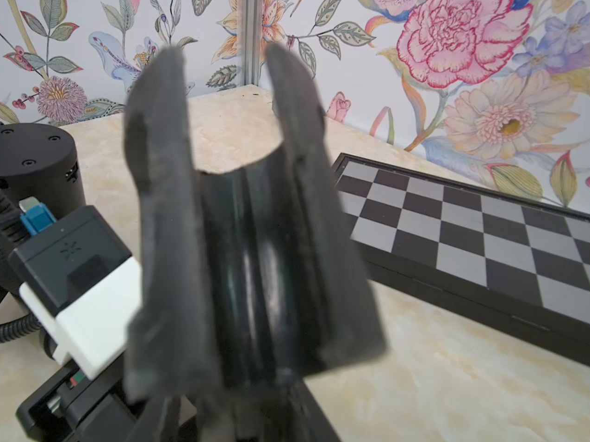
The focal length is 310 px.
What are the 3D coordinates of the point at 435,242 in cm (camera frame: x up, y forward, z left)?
(-1.9, 32.0, -12.4)

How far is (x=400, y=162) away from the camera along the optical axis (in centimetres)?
51.2

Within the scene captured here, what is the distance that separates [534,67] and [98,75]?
0.684 meters

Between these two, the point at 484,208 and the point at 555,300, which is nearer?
the point at 555,300

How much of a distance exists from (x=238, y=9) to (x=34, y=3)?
40.9 cm

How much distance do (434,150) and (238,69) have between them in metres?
0.486

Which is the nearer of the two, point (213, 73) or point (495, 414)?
point (495, 414)

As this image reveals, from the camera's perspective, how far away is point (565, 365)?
0.963ft

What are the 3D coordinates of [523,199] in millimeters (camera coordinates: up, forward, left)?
(22, 391, -235)

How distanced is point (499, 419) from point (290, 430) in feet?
0.770

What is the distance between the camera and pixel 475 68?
0.481 m

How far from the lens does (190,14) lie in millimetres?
624

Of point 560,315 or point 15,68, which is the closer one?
point 560,315

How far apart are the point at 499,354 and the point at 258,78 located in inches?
27.77

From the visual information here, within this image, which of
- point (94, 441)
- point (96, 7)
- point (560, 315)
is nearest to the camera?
point (94, 441)

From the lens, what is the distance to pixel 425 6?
1.619 feet

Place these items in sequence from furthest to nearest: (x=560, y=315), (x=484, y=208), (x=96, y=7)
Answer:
(x=96, y=7) > (x=484, y=208) > (x=560, y=315)

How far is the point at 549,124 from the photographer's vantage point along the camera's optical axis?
455 millimetres

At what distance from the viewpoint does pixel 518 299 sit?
0.285 meters

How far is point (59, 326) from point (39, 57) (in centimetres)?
61.5

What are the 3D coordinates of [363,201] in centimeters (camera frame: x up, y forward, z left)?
(2.0, 35.6, -6.8)

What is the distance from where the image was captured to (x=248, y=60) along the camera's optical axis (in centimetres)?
75.9

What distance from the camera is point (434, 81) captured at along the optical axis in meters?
0.522
